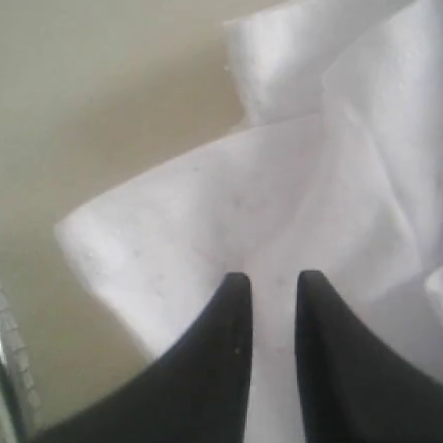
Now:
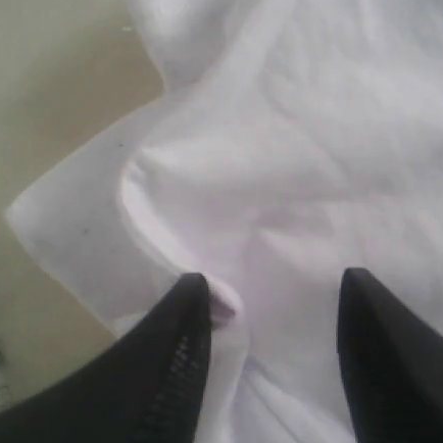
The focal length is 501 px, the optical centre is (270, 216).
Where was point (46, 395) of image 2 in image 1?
on the gripper
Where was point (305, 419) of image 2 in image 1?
hidden
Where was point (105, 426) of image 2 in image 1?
on the gripper
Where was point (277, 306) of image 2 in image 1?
hidden
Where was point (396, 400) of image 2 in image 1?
on the gripper
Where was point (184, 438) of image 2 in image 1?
on the gripper
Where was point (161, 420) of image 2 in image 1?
on the gripper
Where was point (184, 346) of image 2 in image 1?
on the gripper
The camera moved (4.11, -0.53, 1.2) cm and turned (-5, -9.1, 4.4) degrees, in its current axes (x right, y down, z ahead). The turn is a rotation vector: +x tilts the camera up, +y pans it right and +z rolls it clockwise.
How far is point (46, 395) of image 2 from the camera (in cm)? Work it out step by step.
In image 1: it moves with the camera, so can't triangulate
Depth by eye ≈ 7.2 cm
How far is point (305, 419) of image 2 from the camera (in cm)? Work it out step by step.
In image 1: hidden, so can't triangulate
Depth by eye ≈ 15.4 cm
